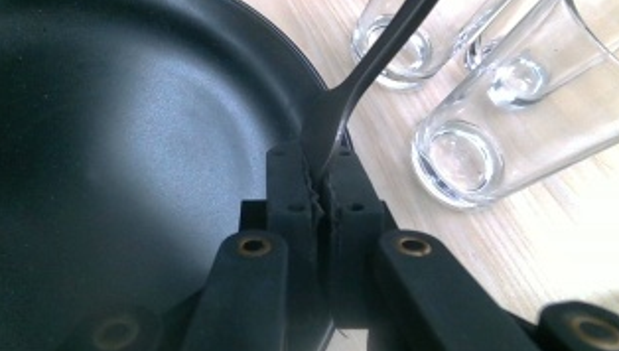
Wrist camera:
Between the spot at pixel x=221, y=168 and the spot at pixel x=326, y=48, the greater distance from the camera belongs to the spot at pixel x=326, y=48.
Measured from the camera, the closer of the spot at pixel x=576, y=148 and the spot at pixel x=367, y=261 is the spot at pixel x=367, y=261.
The distance between the lens and the spot at pixel x=209, y=119 is 19.1 centimetres.
From the camera's viewpoint, the farther of the spot at pixel x=533, y=221 and the spot at pixel x=527, y=89 is the spot at pixel x=533, y=221.
Straight-line distance, the spot at pixel x=367, y=261 to the spot at pixel x=576, y=148: 13.2 centimetres.
The distance from the spot at pixel x=533, y=221 to the spot at pixel x=221, y=168 is 17.5 centimetres.
